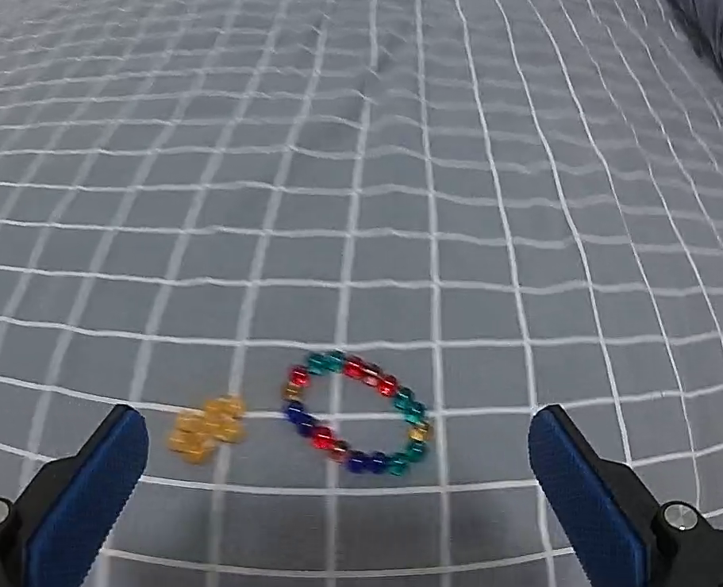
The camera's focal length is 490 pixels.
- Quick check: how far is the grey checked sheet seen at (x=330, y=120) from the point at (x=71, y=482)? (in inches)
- Straight line: 12.7 in.
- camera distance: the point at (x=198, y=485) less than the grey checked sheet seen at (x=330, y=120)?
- Yes.
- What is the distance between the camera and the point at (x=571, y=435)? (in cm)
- Its depth is about 9.7 cm.
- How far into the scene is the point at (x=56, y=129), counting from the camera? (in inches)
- 13.1 in.
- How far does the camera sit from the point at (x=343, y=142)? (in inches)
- Roughly 13.2 in.
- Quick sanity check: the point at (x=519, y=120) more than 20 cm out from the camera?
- Yes.
